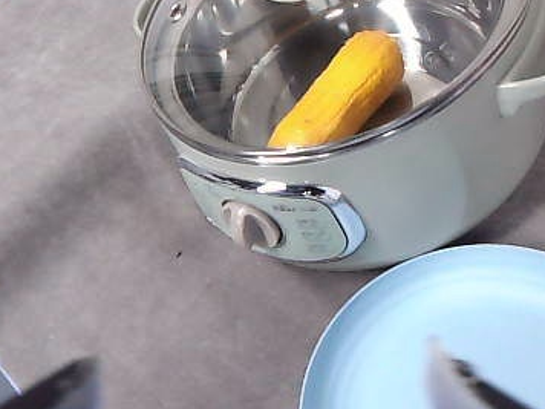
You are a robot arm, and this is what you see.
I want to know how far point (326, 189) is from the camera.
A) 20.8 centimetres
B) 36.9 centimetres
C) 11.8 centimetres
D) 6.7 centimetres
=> B) 36.9 centimetres
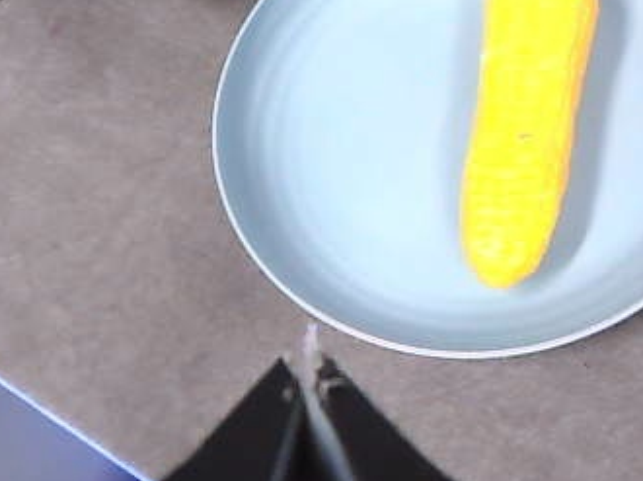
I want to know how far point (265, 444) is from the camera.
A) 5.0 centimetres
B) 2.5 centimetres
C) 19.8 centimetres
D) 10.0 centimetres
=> D) 10.0 centimetres
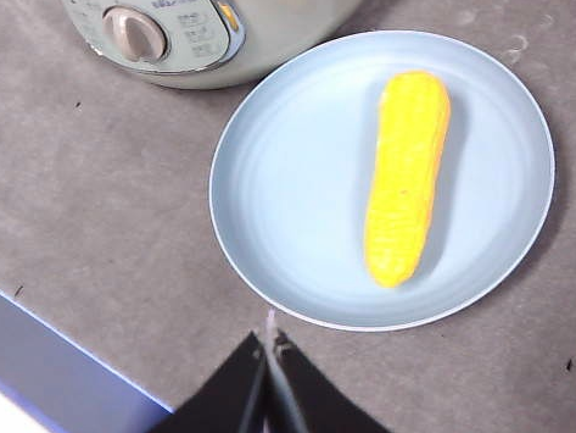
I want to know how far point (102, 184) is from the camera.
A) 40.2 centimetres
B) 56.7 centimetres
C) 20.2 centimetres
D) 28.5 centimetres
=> A) 40.2 centimetres
